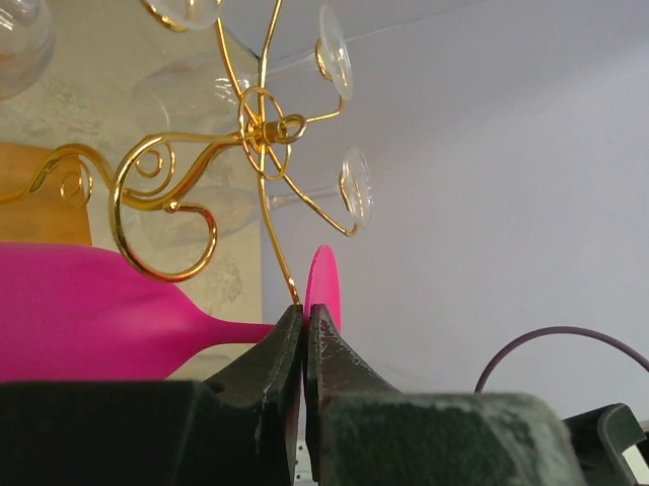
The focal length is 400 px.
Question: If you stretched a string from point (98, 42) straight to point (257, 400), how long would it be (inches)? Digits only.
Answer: 23.6

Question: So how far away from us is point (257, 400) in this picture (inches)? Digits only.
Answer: 2.5

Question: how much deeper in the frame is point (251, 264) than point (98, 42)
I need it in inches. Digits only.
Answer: 11.8

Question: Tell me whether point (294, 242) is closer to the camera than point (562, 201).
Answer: no

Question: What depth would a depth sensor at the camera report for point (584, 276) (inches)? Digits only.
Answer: 27.0

